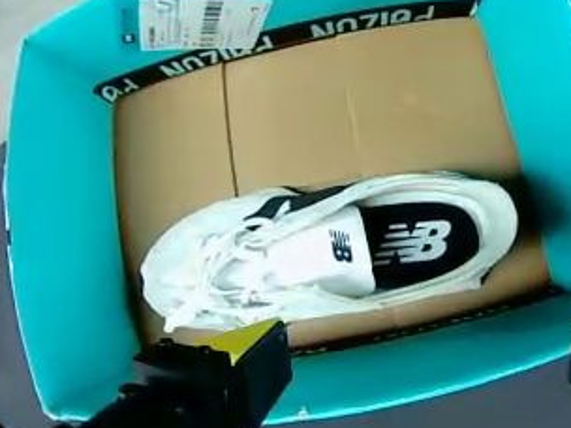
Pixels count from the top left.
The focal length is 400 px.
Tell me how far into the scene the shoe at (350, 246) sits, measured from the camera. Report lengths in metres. about 0.237 metres
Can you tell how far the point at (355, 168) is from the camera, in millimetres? about 333 millimetres
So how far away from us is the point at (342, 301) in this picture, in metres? about 0.233 metres
